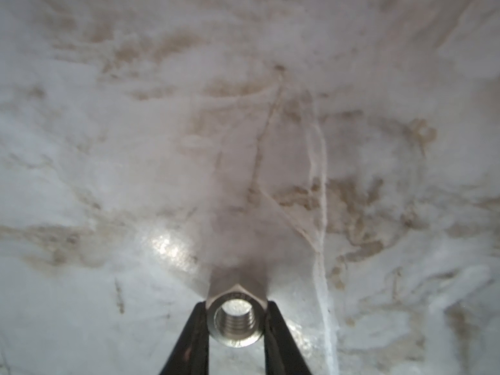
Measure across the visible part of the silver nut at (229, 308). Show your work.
Physical size ≈ 2.3 cm
Edges: (206, 305), (264, 314)
Size in pixels = sqrt((264 - 206)^2 + (314 - 305)^2) = 59 px
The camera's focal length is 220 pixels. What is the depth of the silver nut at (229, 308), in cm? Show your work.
Distance = focal length * physical size / size in pixels = 220 * 2.3 / 59 = 8.6 cm
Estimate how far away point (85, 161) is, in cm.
9.1
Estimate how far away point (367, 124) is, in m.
0.09
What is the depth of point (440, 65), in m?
0.08
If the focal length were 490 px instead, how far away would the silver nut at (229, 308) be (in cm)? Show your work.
Distance = focal length * physical size / size in pixels = 490 * 2.3 / 59 = 19.1 cm
